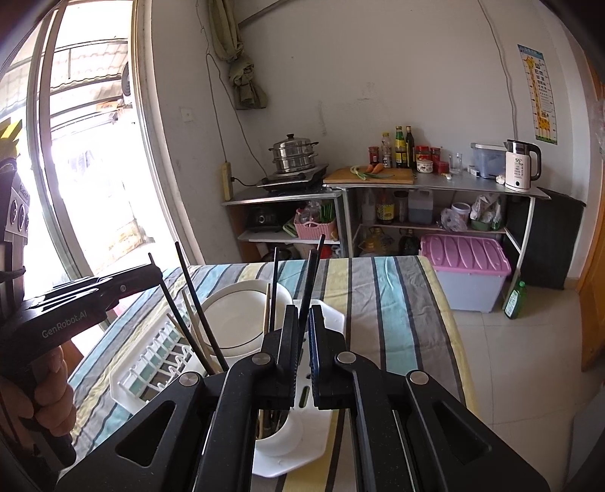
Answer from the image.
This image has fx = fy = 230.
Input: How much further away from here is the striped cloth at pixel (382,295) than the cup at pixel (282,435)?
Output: approximately 8.9 inches
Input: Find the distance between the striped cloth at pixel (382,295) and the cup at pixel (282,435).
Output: approximately 11.5 inches
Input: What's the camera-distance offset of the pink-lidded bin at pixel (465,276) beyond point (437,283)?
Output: approximately 21.7 inches
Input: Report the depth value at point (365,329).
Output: approximately 13.1 inches
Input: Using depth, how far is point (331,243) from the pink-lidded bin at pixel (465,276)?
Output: approximately 28.4 inches
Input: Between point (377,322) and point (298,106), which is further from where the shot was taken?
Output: point (298,106)
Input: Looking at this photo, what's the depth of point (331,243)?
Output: approximately 47.4 inches
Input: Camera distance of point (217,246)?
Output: approximately 52.7 inches
